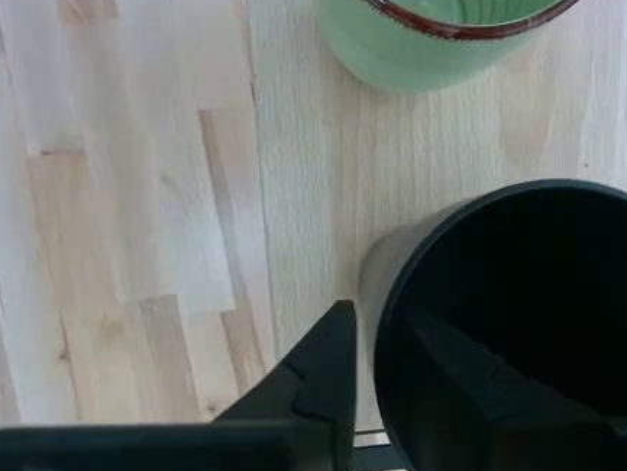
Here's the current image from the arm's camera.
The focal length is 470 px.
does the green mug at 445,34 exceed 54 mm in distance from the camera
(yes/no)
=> yes
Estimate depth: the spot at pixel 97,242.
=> approximately 37.1 cm
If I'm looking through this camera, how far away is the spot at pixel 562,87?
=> approximately 22.5 cm
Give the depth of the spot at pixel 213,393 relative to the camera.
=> approximately 37.2 cm
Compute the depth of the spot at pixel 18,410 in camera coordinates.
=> approximately 37.2 cm
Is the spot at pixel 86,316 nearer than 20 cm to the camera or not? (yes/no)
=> no
